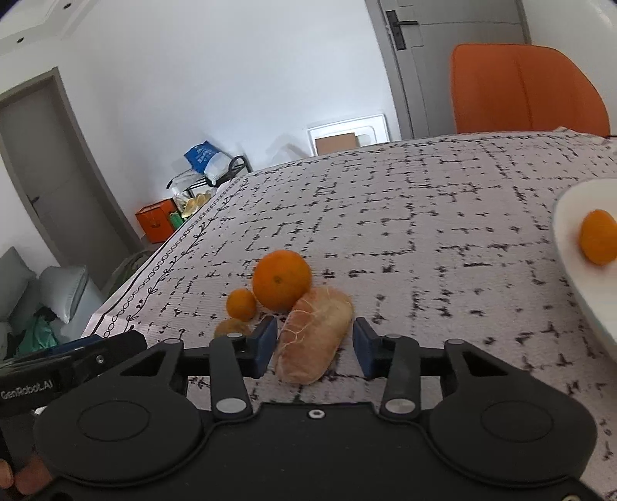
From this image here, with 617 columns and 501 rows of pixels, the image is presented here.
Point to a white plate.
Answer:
[567, 239]

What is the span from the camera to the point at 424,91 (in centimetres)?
129.1

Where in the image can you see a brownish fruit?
(231, 328)

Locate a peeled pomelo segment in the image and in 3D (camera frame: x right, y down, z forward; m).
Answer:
[314, 335], at (-0.001, 0.041, 0.143)

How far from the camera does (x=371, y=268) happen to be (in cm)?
20.8

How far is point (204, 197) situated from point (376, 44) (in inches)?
57.40

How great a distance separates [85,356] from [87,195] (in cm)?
266.2

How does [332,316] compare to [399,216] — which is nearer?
[332,316]

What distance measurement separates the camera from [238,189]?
44.9cm

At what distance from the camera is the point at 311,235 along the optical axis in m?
0.264

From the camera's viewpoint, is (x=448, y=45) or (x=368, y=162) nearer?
(x=368, y=162)

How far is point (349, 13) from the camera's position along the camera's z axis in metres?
1.107

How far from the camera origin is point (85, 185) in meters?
1.861

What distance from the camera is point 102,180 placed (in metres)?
1.980

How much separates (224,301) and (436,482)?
22.0 cm

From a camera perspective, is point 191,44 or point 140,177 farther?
point 140,177

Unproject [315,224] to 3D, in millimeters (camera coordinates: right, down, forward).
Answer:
(-1, -29, 280)

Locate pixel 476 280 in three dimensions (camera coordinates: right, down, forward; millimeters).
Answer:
(105, 17, 168)

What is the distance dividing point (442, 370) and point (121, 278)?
2613 mm

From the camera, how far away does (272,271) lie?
18.4cm
